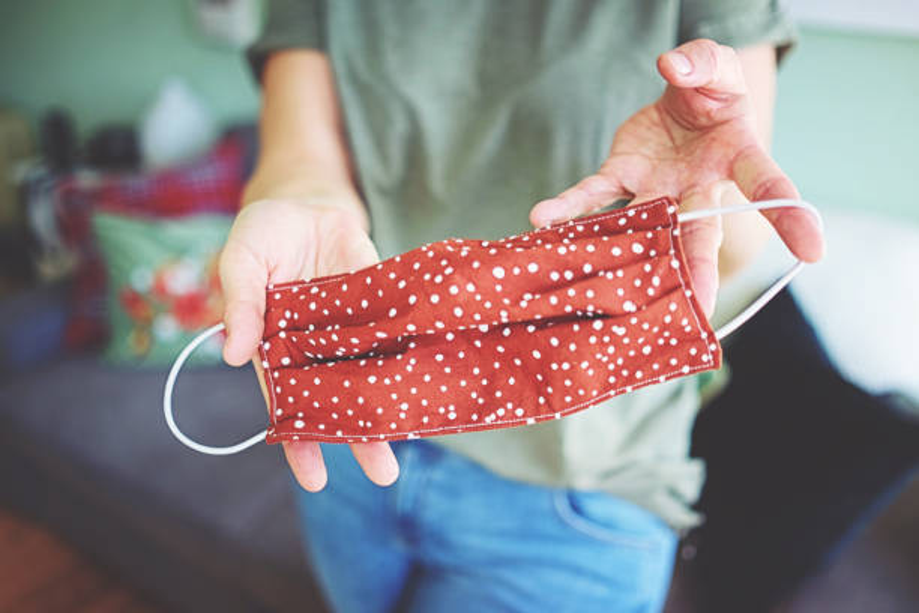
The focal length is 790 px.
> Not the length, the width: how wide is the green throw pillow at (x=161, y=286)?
0.33 m
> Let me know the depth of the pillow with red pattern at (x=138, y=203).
2.01 m
